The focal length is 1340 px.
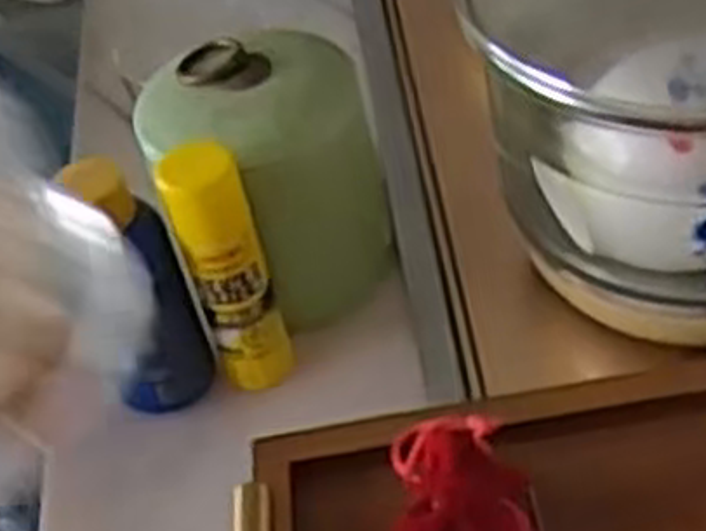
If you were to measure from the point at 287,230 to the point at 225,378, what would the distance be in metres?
0.062

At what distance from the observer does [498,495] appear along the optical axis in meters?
0.396

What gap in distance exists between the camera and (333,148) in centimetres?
46.2

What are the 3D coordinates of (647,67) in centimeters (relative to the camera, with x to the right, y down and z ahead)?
(9.2, -6.2, 41.1)

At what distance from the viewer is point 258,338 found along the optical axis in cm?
47.0

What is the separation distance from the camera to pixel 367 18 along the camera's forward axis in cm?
63.6

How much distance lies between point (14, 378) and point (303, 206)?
0.674 ft

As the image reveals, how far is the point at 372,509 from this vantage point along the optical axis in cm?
42.6

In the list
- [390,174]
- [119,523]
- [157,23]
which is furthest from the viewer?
[157,23]

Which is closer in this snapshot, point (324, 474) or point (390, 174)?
point (324, 474)

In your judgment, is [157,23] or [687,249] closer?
[687,249]

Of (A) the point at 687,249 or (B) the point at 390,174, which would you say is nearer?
(A) the point at 687,249

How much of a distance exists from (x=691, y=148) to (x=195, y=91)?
17.1 centimetres

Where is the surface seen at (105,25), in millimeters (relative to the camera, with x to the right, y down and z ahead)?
(-122, -119, 677)

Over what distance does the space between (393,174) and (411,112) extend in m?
0.044

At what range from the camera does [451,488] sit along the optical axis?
397 mm

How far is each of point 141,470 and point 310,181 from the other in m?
0.113

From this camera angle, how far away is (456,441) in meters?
0.403

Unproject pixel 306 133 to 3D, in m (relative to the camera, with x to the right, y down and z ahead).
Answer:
(-0.015, -0.045, 0.456)

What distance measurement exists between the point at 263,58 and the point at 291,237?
63mm

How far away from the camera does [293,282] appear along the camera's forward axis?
480 mm

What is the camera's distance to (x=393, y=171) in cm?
54.9

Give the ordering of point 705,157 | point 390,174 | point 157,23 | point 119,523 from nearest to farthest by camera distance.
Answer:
point 705,157 → point 119,523 → point 390,174 → point 157,23
